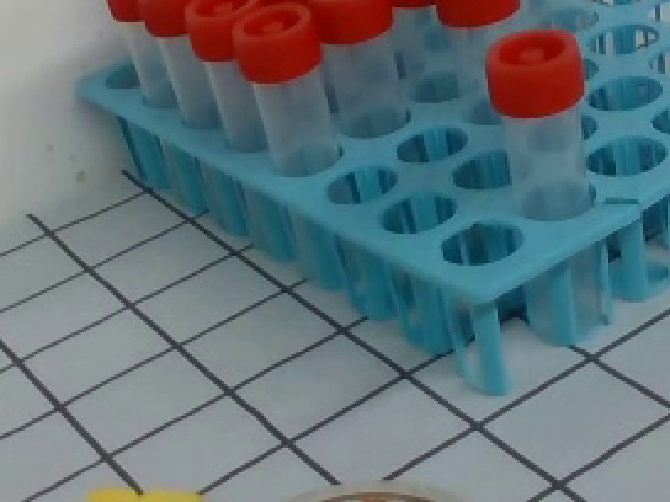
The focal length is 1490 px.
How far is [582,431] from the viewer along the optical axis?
18.47 inches

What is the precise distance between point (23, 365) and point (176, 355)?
0.059 metres

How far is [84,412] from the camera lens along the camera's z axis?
1.724 feet

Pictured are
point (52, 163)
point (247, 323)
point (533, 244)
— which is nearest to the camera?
point (533, 244)

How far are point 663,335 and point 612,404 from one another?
0.040 meters

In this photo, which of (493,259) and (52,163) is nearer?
(493,259)

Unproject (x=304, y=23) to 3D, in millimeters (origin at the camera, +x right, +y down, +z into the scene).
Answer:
(-11, -78, 513)

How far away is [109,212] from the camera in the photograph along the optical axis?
652 mm

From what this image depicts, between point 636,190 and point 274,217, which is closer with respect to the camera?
point 636,190

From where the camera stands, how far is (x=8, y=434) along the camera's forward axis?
52.2 cm

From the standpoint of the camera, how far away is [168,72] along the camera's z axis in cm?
58.4

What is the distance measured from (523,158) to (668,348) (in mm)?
84

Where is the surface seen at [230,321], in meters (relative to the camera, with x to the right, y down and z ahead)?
(-0.039, 0.026, 0.560)

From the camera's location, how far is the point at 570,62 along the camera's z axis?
0.461 metres

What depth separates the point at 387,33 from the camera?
1.794 ft

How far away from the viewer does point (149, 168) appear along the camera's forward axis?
0.659 m

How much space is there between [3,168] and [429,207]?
0.216m

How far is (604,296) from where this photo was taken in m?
0.509

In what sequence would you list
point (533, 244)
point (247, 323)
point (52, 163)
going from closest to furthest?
point (533, 244) → point (247, 323) → point (52, 163)

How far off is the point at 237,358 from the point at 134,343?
4.6cm

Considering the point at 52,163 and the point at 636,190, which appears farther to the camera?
the point at 52,163

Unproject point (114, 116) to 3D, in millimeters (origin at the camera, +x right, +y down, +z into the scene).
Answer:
(-98, -60, 666)

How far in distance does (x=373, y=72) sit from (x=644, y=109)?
0.320ft
